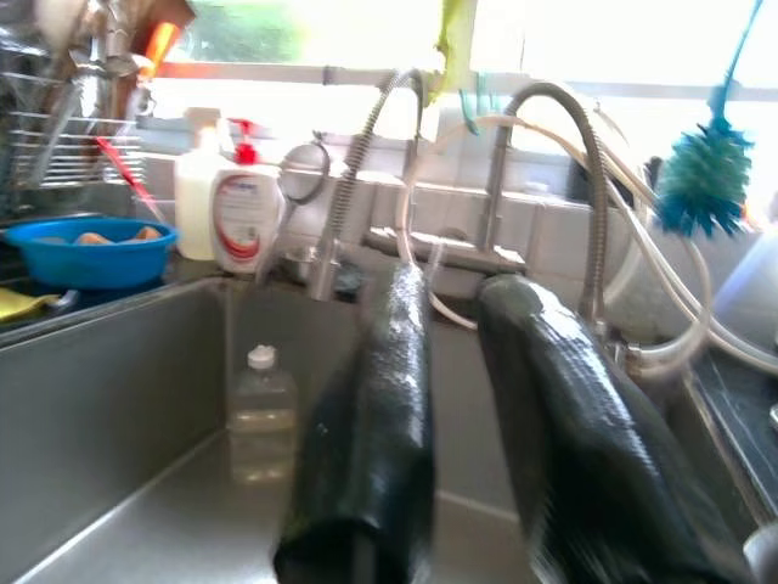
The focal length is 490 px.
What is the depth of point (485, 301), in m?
0.09
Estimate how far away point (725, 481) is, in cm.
29.6
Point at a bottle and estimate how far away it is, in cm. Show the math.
Pixel: (263, 396)
Endpoints: (227, 414), (296, 414)
Apparent size = 296 - 227 = 69 px
True size ≈ 7.9 cm
Distance = focal length · true size / apparent size = 490 · 7.9 / 69 = 56.1 cm
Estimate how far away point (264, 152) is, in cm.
61.9
